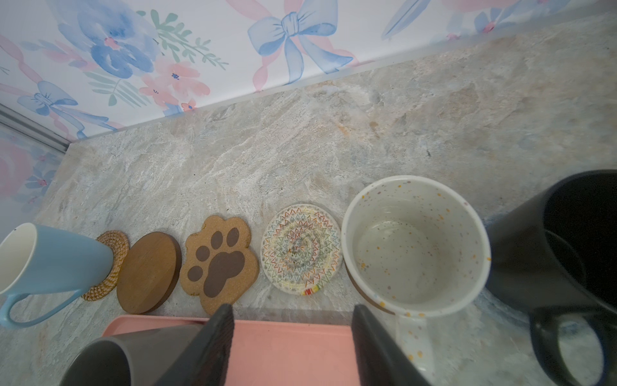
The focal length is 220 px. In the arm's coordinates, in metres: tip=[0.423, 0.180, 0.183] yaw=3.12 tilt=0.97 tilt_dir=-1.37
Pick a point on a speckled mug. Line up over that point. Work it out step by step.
Speckled mug: pixel (416, 248)
Spot straight below the gripper: (337, 312)
Offset right in the picture ≈ 0.089 m
Offset up in the picture ≈ 0.055 m
Picture right, in the arm's axes = (cos(yaw), sin(yaw)) = (cos(3.12), sin(3.12)) = (-1.000, 0.022)
Picture up, in the arm's axes = (-sin(yaw), cos(yaw)) = (-0.022, -1.000)
Move = offset right × picture right + offset up × picture up = 0.089 × (-1.000, 0.022) + 0.055 × (-0.022, -1.000) = (-0.090, -0.053) m
New position = tip + move = (0.423, 0.180) + (-0.090, -0.053) = (0.333, 0.127) m
Distance to move = √((-0.090)² + (-0.053)²) = 0.104 m
Lined up to begin with (within 0.02 m)? 0.104 ≥ 0.02, so no
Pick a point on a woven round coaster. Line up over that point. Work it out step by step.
Woven round coaster: pixel (300, 242)
Spot straight below the gripper: (337, 312)
Offset right in the picture ≈ -0.037 m
Offset up in the picture ≈ 0.074 m
Picture right, in the arm's axes = (cos(yaw), sin(yaw)) = (cos(3.12), sin(3.12)) = (-1.000, 0.022)
Picture up, in the arm's axes = (-sin(yaw), cos(yaw)) = (-0.022, -1.000)
Move = offset right × picture right + offset up × picture up = -0.037 × (-1.000, 0.022) + 0.074 × (-0.022, -1.000) = (0.035, -0.075) m
New position = tip + move = (0.423, 0.180) + (0.035, -0.075) = (0.458, 0.105) m
Distance to move = √(0.035² + (-0.075)²) = 0.083 m
Lined up to begin with (within 0.02 m)? 0.083 ≥ 0.02, so no
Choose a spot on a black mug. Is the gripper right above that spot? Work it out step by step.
Black mug: pixel (538, 227)
Spot straight below the gripper: (337, 312)
Offset right in the picture ≈ 0.139 m
Offset up in the picture ≈ 0.044 m
Picture right, in the arm's axes = (cos(yaw), sin(yaw)) = (cos(3.12), sin(3.12)) = (-1.000, 0.022)
Picture up, in the arm's axes = (-sin(yaw), cos(yaw)) = (-0.022, -1.000)
Move = offset right × picture right + offset up × picture up = 0.139 × (-1.000, 0.022) + 0.044 × (-0.022, -1.000) = (-0.140, -0.041) m
New position = tip + move = (0.423, 0.180) + (-0.140, -0.041) = (0.283, 0.139) m
Distance to move = √((-0.140)² + (-0.041)²) = 0.146 m
Lined up (within 0.02 m)? 0.146 ≥ 0.02, so no
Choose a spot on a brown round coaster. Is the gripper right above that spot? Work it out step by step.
Brown round coaster: pixel (148, 274)
Spot straight below the gripper: (337, 312)
Offset right in the picture ≈ -0.267 m
Offset up in the picture ≈ 0.049 m
Picture right, in the arm's axes = (cos(yaw), sin(yaw)) = (cos(3.12), sin(3.12)) = (-1.000, 0.022)
Picture up, in the arm's axes = (-sin(yaw), cos(yaw)) = (-0.022, -1.000)
Move = offset right × picture right + offset up × picture up = -0.267 × (-1.000, 0.022) + 0.049 × (-0.022, -1.000) = (0.266, -0.055) m
New position = tip + move = (0.423, 0.180) + (0.266, -0.055) = (0.689, 0.125) m
Distance to move = √(0.266² + (-0.055)²) = 0.272 m
Lined up (within 0.02 m)? 0.272 ≥ 0.02, so no
